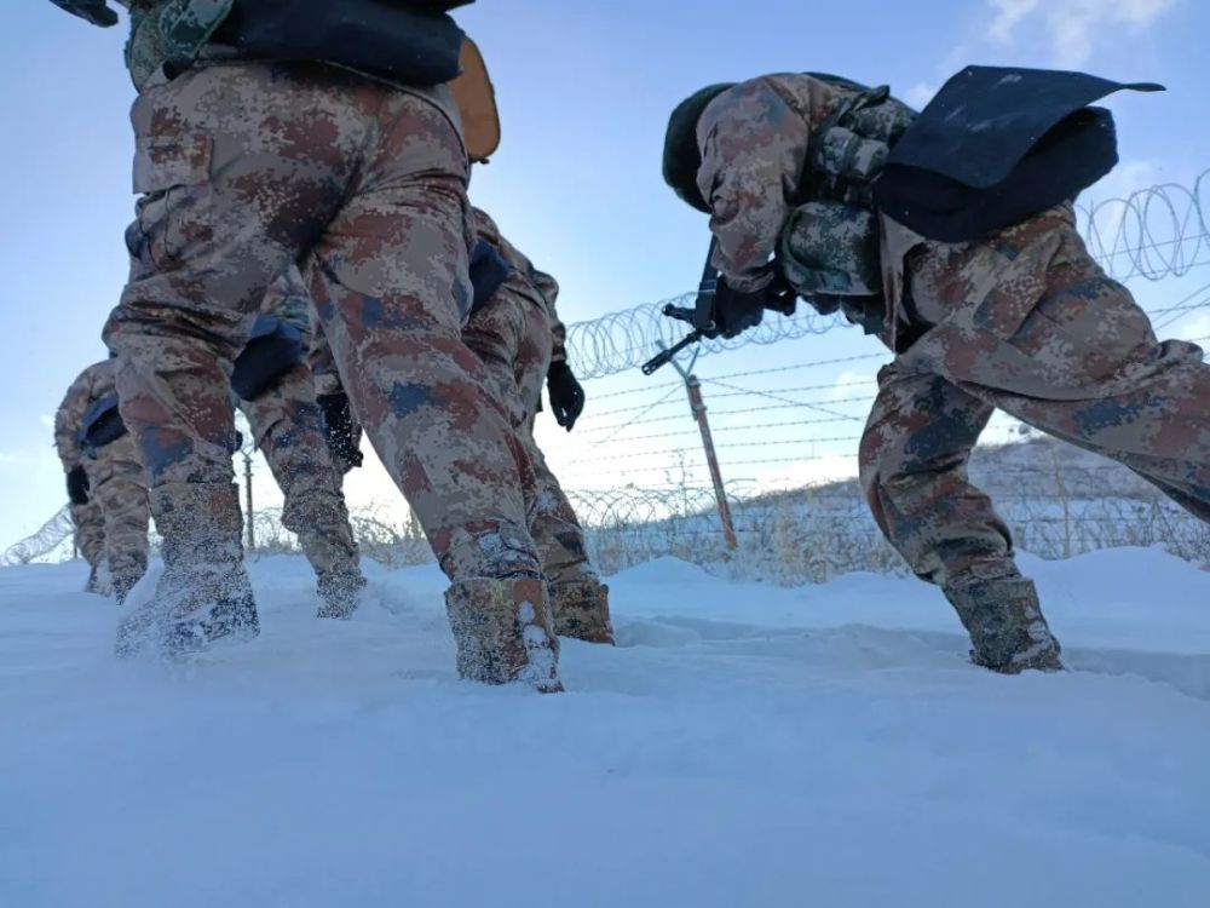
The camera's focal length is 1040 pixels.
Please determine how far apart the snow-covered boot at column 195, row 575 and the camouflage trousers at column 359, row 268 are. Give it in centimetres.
46cm
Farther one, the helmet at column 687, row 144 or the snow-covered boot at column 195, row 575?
the helmet
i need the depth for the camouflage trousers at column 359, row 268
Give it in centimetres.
126cm
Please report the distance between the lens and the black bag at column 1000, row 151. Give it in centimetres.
133cm
